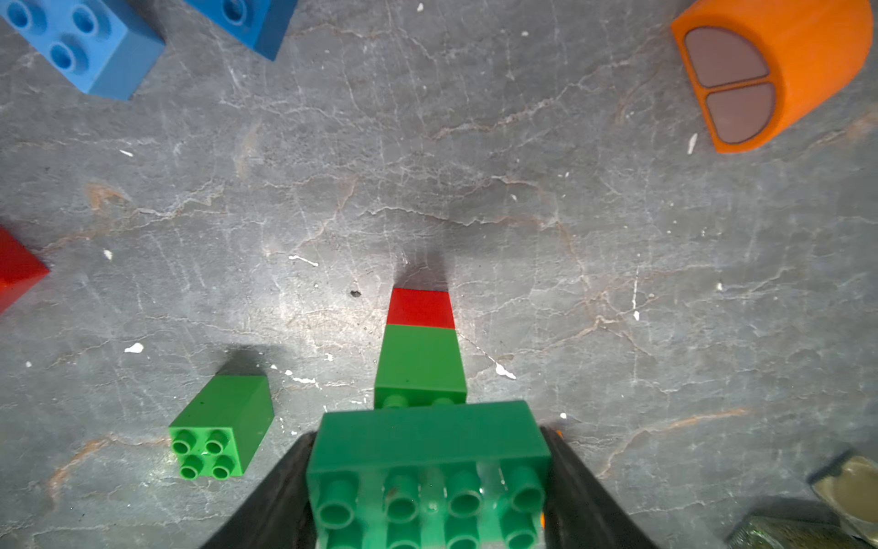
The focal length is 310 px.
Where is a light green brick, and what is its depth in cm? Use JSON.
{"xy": [420, 361], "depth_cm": 11.9}
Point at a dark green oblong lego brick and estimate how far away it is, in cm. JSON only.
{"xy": [430, 475], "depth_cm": 7.7}
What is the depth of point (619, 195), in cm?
16.0
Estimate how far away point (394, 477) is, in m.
0.076
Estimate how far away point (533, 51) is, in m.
0.138
